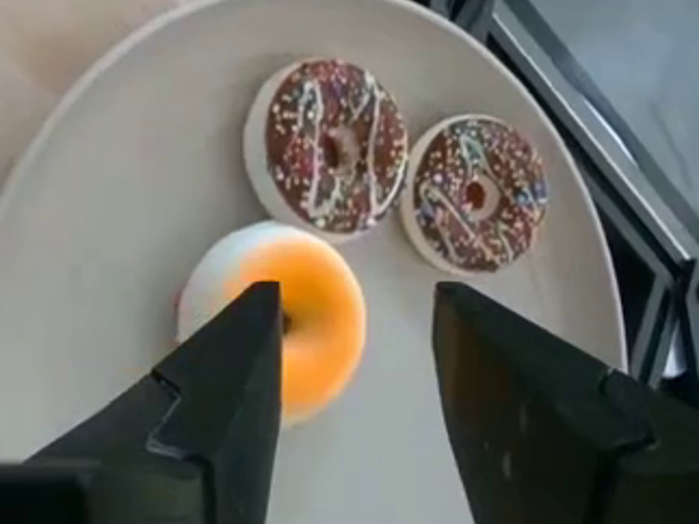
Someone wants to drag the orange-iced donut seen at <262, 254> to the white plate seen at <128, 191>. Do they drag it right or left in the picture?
left
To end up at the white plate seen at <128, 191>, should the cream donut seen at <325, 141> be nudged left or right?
left
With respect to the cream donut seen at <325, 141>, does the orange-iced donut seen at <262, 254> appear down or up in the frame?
down
